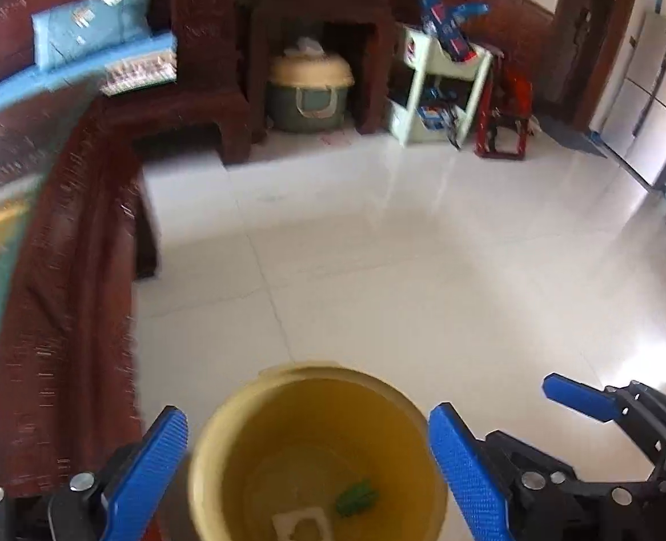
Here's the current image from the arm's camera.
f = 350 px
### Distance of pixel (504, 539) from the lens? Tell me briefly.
Maybe 52 mm.

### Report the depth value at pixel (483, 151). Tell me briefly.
1502 mm or so.

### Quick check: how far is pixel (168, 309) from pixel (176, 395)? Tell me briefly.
Estimated: 212 mm.

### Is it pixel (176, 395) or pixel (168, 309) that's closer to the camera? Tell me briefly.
Looks like pixel (176, 395).

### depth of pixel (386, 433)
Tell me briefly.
About 441 mm.

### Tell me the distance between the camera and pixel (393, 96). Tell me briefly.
Depth: 1371 mm.

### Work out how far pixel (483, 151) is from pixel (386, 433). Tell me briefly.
About 1477 mm.

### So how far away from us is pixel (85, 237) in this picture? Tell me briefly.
Depth: 352 mm.

